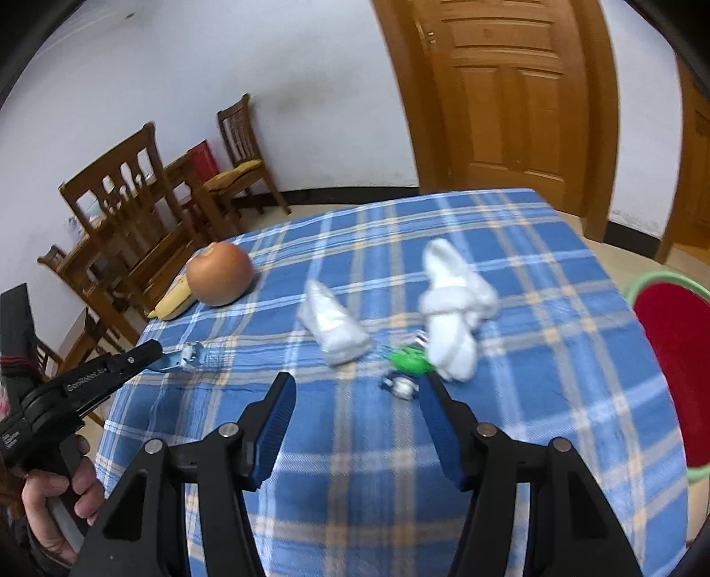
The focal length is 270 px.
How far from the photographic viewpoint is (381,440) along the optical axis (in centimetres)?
14.9

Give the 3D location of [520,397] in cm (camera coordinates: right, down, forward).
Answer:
(10.2, 5.5, 14.0)

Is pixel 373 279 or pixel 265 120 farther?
pixel 265 120

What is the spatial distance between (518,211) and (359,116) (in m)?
1.227

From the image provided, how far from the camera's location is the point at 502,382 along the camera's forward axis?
15.1cm

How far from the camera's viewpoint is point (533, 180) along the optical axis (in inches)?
42.46

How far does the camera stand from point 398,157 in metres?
1.228

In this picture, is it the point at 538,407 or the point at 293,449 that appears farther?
the point at 293,449

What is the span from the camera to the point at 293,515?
125mm

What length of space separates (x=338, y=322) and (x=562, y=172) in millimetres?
1474

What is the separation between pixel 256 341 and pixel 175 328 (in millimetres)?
146

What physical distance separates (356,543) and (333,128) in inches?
62.97

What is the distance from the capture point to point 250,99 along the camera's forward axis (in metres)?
1.260

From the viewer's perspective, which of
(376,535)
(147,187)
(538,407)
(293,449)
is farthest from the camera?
(147,187)

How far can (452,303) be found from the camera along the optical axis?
0.513 ft

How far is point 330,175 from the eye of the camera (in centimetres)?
152.3

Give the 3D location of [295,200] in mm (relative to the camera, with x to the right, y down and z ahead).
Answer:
(-439, -788, 1842)
